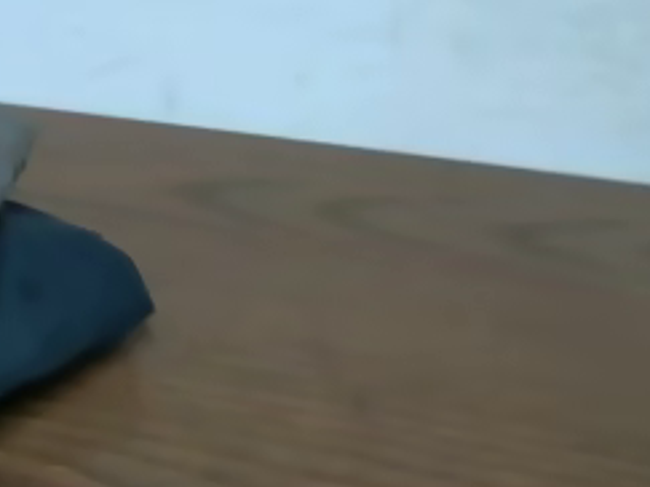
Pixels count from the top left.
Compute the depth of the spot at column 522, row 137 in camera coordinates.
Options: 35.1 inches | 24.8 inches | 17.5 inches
24.8 inches
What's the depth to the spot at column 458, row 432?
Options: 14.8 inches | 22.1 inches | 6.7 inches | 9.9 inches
14.8 inches
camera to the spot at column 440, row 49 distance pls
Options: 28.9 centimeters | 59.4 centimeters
59.4 centimeters
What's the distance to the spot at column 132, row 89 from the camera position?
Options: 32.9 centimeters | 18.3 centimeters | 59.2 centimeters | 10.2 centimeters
59.2 centimeters
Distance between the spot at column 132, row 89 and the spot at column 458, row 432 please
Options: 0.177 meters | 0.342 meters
0.342 meters
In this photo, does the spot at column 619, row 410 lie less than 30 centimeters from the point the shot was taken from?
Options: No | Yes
No
